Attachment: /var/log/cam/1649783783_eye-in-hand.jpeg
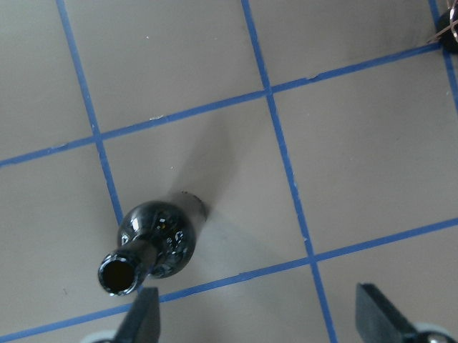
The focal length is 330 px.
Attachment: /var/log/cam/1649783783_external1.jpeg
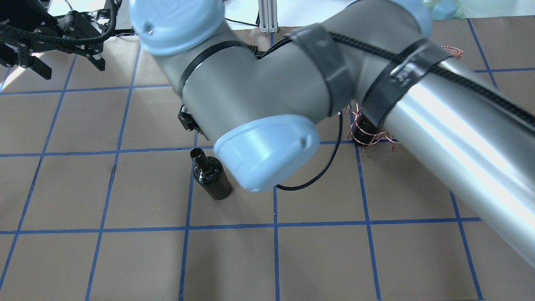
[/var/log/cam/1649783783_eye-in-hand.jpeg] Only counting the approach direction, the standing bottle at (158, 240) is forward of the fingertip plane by 0.111 metres.
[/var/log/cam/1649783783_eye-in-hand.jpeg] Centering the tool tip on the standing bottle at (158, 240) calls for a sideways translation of 0.072 metres to the left.
